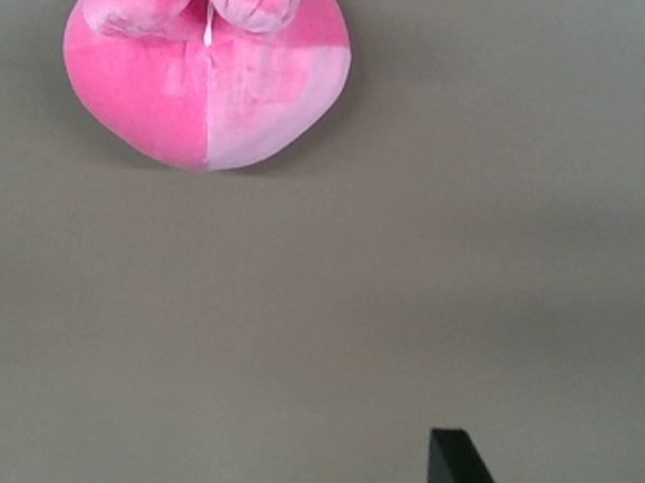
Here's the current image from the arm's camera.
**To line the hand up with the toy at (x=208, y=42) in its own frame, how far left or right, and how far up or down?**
Shift 0.8 in to the left and 4.2 in up.

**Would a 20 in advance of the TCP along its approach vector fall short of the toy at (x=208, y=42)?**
nope

